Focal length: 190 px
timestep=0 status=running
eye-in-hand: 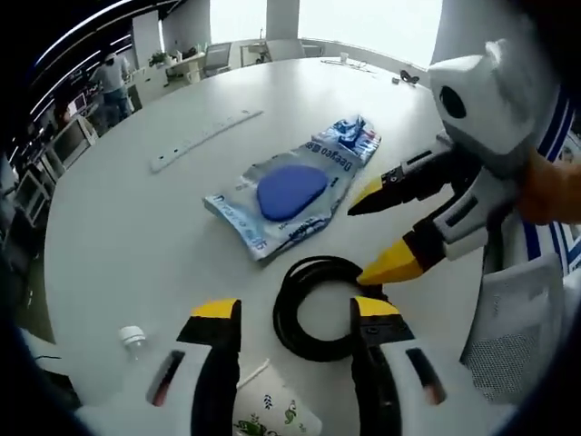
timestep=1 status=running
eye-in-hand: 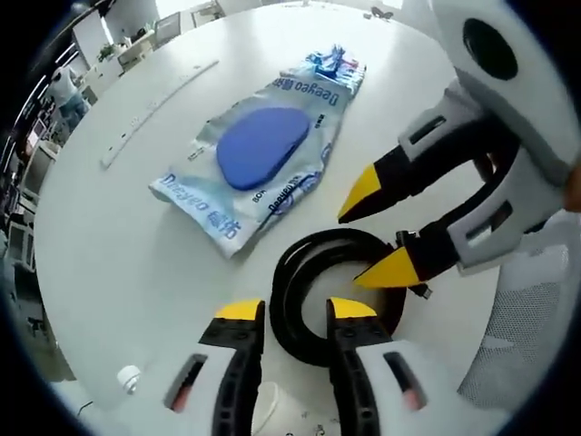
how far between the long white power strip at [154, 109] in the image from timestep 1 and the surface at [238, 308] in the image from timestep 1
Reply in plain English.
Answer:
The 3D distance between the long white power strip at [154, 109] in the image from timestep 1 and the surface at [238, 308] in the image from timestep 1 comes to 33.7 cm.
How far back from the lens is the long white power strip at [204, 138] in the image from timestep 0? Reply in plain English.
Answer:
Seen from the camera, the long white power strip at [204, 138] in the image from timestep 0 lies at a depth of 34.7 cm.
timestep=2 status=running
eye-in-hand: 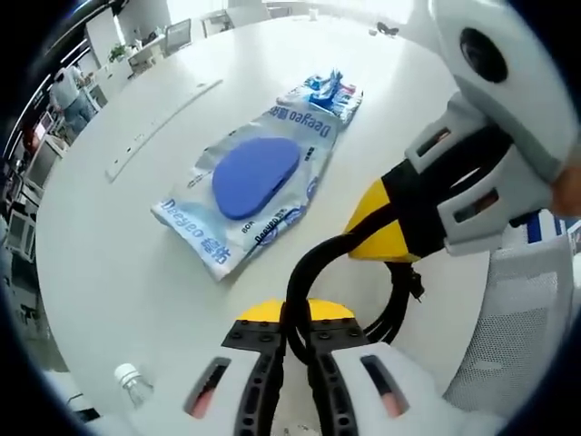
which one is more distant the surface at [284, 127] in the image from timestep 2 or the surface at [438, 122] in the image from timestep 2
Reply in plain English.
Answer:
Between the surface at [438, 122] in the image from timestep 2 and the surface at [284, 127] in the image from timestep 2, the one that lies farther from the camera is the surface at [284, 127] in the image from timestep 2.
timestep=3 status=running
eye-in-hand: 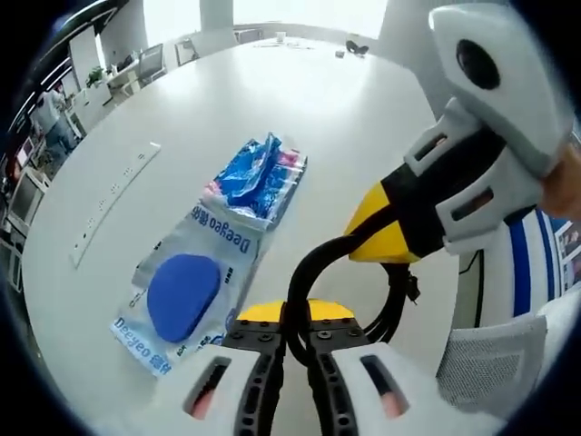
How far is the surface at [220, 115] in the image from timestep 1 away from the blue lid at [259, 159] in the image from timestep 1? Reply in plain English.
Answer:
The vector from the surface at [220, 115] in the image from timestep 1 to the blue lid at [259, 159] in the image from timestep 1 has a length of 8.4 cm.
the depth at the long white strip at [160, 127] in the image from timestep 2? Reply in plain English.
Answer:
Seen from the camera, the long white strip at [160, 127] in the image from timestep 2 lies at a depth of 24.9 cm.
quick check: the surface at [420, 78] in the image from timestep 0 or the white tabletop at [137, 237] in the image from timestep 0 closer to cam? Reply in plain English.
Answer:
Comparing how far the surface at [420, 78] in the image from timestep 0 and the white tabletop at [137, 237] in the image from timestep 0 are from the camera, the nearer is the white tabletop at [137, 237] in the image from timestep 0.
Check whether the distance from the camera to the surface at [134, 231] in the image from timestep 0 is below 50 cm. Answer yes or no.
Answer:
yes
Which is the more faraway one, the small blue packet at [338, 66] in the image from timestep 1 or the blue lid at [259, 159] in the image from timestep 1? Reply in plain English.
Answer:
Comparing the small blue packet at [338, 66] in the image from timestep 1 with the blue lid at [259, 159] in the image from timestep 1, the object at greater depth is the small blue packet.
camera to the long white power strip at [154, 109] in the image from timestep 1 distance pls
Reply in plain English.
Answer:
The long white power strip at [154, 109] in the image from timestep 1 lies at roughly 22.0 cm from the camera.
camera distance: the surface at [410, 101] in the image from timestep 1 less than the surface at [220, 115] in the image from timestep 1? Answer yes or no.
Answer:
no
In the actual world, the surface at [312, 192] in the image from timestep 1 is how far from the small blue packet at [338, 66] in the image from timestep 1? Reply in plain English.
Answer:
The Euclidean distance from the surface at [312, 192] in the image from timestep 1 to the small blue packet at [338, 66] in the image from timestep 1 measures 22.5 cm.
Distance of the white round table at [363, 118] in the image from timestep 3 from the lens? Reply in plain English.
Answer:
The white round table at [363, 118] in the image from timestep 3 appears at a camera distance of 38.4 cm.
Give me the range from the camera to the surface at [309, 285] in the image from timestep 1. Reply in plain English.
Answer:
The depth of the surface at [309, 285] in the image from timestep 1 is 13.9 cm.
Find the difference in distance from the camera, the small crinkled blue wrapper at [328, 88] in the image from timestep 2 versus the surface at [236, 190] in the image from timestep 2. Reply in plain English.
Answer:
From the viewpoint, the small crinkled blue wrapper at [328, 88] in the image from timestep 2 is farther than the surface at [236, 190] in the image from timestep 2 by approximately 6.8 cm.
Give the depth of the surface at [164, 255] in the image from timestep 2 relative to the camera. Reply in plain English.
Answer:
The picture puts the surface at [164, 255] in the image from timestep 2 at a depth of 16.6 cm.
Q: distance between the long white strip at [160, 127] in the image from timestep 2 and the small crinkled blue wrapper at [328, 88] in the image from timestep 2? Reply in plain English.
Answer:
The estimated distance from the small crinkled blue wrapper at [328, 88] in the image from timestep 2 to the long white strip at [160, 127] in the image from timestep 2 is 29.6 cm.
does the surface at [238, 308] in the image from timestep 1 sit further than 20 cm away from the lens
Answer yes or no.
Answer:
no
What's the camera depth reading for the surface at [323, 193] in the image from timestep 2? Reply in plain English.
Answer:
From the lens, the surface at [323, 193] in the image from timestep 2 is about 19.8 cm away.
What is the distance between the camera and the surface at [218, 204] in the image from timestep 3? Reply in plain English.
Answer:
Measured from the camera, the surface at [218, 204] in the image from timestep 3 is 20.5 cm away.
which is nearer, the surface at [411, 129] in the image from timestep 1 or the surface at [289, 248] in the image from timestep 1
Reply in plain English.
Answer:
Between the surface at [289, 248] in the image from timestep 1 and the surface at [411, 129] in the image from timestep 1, the nearer to the camera turns out to be the surface at [411, 129] in the image from timestep 1.
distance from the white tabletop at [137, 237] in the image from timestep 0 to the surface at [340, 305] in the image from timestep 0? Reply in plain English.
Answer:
The surface at [340, 305] in the image from timestep 0 lies at a distance from the white tabletop at [137, 237] in the image from timestep 0 of about 29.0 cm.
